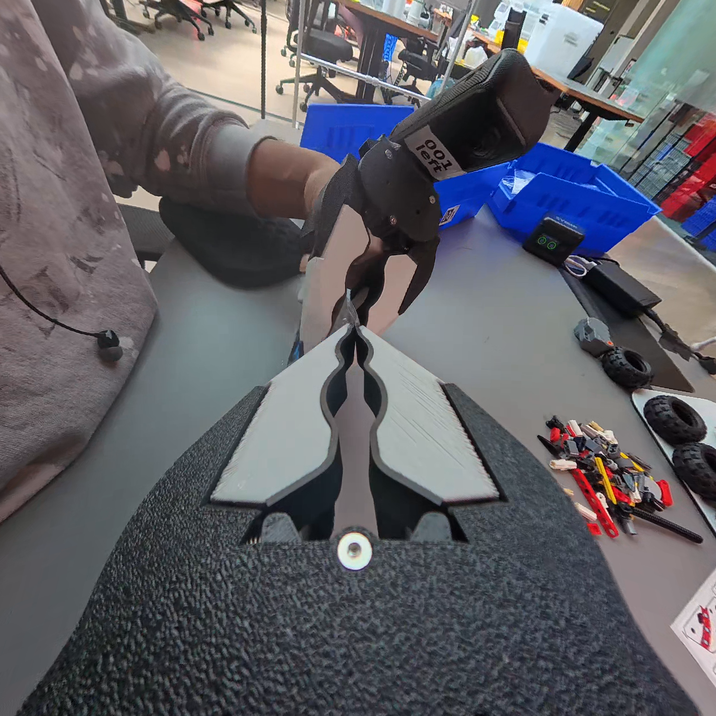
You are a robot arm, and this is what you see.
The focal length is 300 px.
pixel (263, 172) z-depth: 293mm
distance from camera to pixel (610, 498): 262mm
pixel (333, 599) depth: 46mm
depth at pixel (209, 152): 292mm
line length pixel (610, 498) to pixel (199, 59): 4293mm
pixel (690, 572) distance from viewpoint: 250mm
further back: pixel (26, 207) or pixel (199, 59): Pixel (199, 59)
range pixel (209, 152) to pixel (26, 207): 168mm
